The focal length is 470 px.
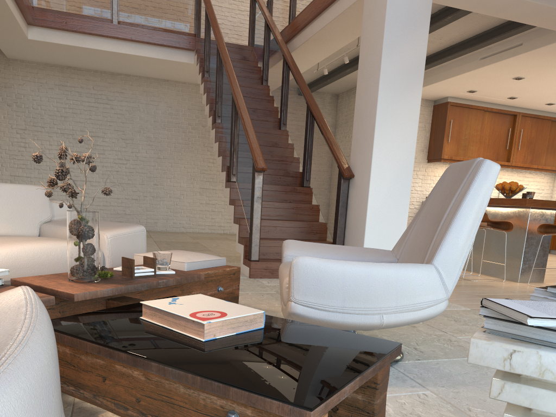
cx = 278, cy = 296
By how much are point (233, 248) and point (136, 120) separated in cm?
376

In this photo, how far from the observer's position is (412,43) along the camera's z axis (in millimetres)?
4206

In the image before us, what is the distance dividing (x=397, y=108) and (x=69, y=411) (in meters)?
3.84

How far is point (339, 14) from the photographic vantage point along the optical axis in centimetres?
539

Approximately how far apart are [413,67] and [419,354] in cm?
299

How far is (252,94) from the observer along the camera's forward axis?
6868mm

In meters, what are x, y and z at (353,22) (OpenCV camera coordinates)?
(0.89, -3.24, 5.60)

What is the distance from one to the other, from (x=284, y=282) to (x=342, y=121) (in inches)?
341

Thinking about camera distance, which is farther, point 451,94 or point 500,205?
point 451,94

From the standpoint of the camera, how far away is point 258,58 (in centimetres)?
757

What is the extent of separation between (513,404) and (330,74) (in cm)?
852

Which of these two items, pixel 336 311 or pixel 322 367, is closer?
pixel 322 367

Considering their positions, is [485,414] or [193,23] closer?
[485,414]

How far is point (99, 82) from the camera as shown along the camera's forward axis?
8638 mm

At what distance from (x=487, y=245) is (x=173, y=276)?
4.79m

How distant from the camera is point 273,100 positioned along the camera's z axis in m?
6.98

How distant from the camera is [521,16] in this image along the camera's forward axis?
4.83 meters

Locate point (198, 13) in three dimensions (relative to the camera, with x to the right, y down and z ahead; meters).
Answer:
(-1.26, -4.51, 7.55)

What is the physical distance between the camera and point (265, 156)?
19.2 feet

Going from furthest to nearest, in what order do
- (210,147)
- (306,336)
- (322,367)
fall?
(210,147)
(306,336)
(322,367)

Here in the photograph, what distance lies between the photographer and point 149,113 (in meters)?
9.00

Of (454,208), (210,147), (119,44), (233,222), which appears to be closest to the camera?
(454,208)

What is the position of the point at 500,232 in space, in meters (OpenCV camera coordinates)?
(2.64, -0.76, 5.61)
